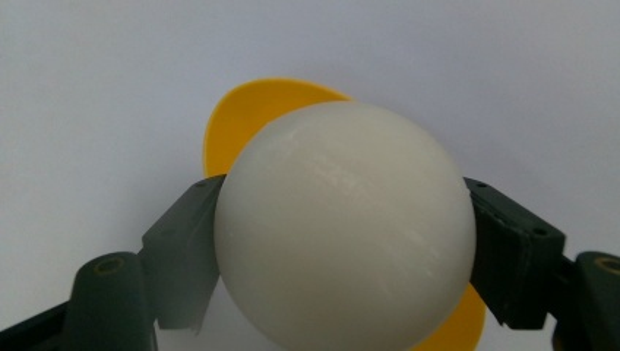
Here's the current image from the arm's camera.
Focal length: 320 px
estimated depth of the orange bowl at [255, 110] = 13.8 centimetres
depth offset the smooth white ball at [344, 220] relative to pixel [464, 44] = -11.5 centimetres
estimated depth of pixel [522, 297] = 6.8 centimetres
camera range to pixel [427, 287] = 6.8 centimetres
